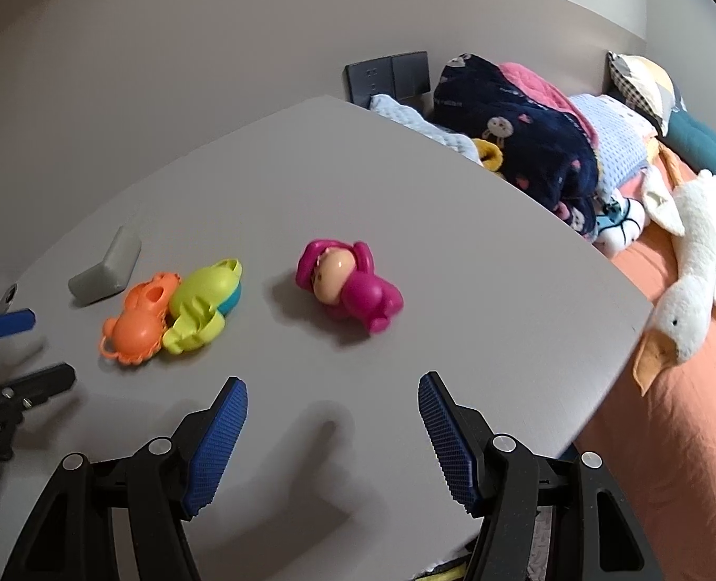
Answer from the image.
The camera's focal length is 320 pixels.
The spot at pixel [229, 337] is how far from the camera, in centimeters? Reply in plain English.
Seen from the camera, the spot at pixel [229, 337] lies at a depth of 19.4 centimeters.
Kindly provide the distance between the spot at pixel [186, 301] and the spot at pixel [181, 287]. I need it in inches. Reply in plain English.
From the spot at pixel [186, 301] to the spot at pixel [181, 287] it is 0.6 inches.
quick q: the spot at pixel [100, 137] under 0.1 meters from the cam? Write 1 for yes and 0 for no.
0
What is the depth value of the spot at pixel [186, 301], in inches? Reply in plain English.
The camera sees the spot at pixel [186, 301] at a depth of 7.1 inches.
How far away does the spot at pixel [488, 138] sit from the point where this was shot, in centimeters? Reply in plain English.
Along the camera's viewing axis, the spot at pixel [488, 138] is 40.7 centimeters out.
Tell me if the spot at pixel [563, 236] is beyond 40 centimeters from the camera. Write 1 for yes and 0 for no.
0
